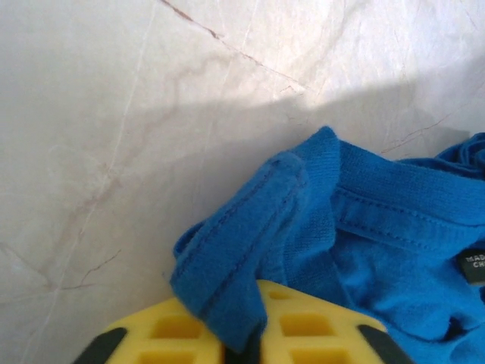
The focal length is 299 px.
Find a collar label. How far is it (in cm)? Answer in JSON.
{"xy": [475, 262], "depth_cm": 9.7}
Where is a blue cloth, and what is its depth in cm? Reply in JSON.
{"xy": [249, 228], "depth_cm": 6.3}
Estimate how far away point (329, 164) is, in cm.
8.0
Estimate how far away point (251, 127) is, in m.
0.084
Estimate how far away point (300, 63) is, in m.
0.088
